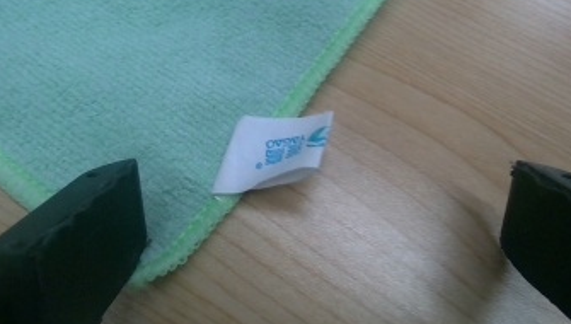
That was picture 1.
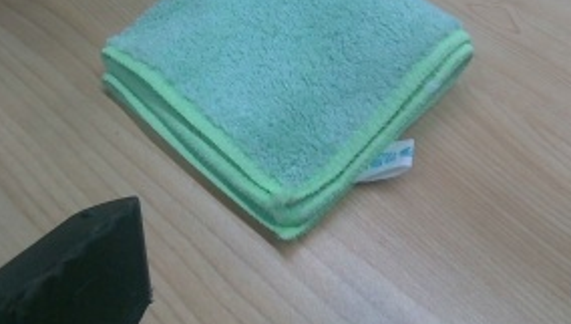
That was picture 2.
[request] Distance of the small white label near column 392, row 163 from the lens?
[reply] Around 17 cm.
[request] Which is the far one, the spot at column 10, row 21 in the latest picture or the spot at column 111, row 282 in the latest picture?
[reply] Farther: the spot at column 10, row 21 in the latest picture
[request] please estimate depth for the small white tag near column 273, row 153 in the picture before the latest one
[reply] Somewhere near 10 cm.
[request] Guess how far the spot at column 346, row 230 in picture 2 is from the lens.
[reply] About 17 cm from the camera.
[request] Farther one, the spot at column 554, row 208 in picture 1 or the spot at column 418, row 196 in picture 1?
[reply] My answer is the spot at column 418, row 196 in picture 1.
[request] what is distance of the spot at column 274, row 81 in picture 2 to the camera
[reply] Approximately 18 cm.
